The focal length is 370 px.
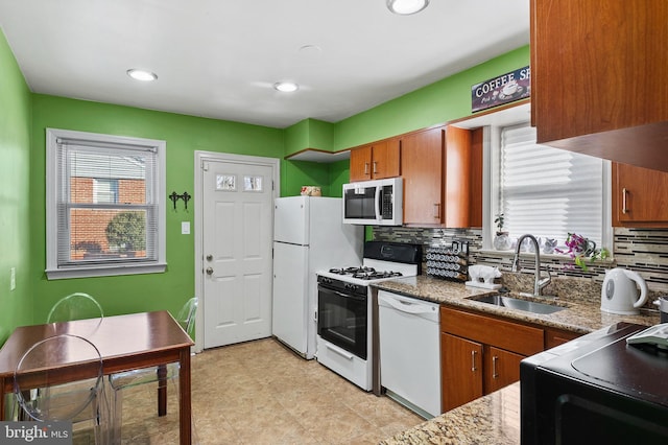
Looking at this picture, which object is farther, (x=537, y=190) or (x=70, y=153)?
(x=70, y=153)

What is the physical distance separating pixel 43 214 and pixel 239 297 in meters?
1.92

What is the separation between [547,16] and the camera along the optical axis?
0.56 metres

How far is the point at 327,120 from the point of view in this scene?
3.97 metres

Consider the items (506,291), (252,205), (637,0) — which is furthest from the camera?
(252,205)

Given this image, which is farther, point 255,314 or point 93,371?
point 255,314

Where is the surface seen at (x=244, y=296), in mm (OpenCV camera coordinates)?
(-986, 813, 4129)

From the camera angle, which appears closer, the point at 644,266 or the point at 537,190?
the point at 644,266

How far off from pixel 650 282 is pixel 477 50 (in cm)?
165

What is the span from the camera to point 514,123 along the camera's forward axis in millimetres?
2760

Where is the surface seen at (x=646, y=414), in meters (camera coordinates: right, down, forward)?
(0.45, 0.27, 0.54)

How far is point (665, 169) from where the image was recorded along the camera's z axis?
0.94 metres

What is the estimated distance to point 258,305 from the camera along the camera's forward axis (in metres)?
4.21

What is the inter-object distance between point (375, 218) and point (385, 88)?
1.09 metres

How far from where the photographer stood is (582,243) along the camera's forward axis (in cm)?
230

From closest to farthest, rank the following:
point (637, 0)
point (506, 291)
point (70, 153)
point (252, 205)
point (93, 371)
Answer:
point (637, 0), point (93, 371), point (506, 291), point (70, 153), point (252, 205)

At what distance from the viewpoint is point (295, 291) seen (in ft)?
12.3

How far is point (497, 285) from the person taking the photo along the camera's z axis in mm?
2645

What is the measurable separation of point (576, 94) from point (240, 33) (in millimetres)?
2070

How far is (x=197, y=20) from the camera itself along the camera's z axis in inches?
79.4

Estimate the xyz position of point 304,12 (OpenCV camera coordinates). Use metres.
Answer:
(-0.15, -1.09, 1.94)

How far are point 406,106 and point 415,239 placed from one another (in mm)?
1189

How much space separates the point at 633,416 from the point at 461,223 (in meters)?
2.44
